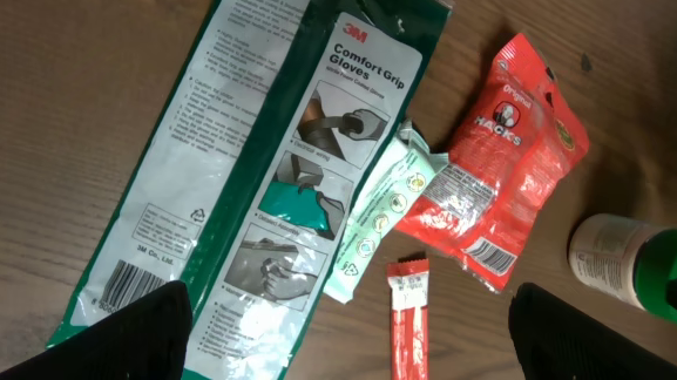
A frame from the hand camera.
Before grasping the green glove pack at pixel column 323, row 26, what lateral and vertical alignment move is needed?
A. 1.4 cm to the left, then 4.8 cm down
B. 1.4 cm to the left, then 4.8 cm up
B. 1.4 cm to the left, then 4.8 cm up
The green-lidded jar, left or right of the fingertips, and how much?
A. 21.3 cm to the right
B. 21.3 cm to the left
A. 21.3 cm to the right
Robot, how far are your fingertips from the red snack bag at pixel column 521, row 143?
A. 32.7 cm
B. 50.4 cm
C. 13.8 cm
D. 21.3 cm
D. 21.3 cm
How far from the camera would you say the green-lidded jar is?
A. 58.0 cm
B. 27.1 cm
B. 27.1 cm
